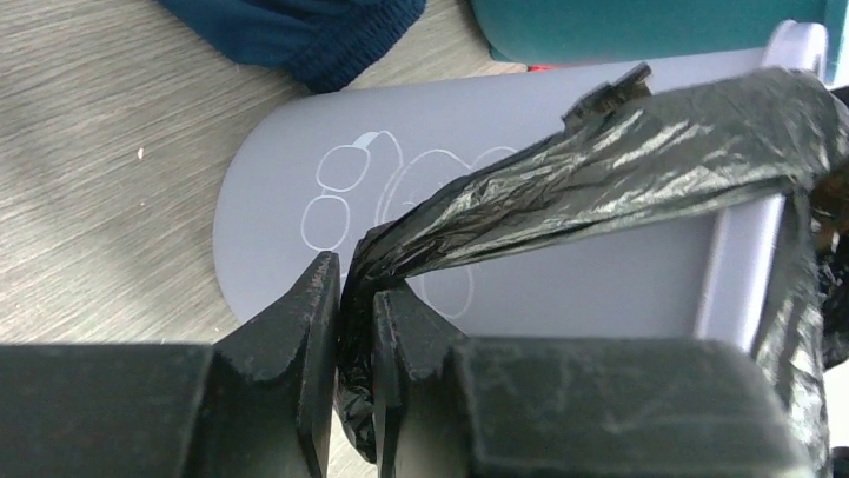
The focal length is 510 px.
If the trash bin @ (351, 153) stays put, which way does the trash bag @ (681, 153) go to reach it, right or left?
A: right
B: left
B: left
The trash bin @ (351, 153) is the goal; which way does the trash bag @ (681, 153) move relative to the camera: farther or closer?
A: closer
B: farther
B: farther
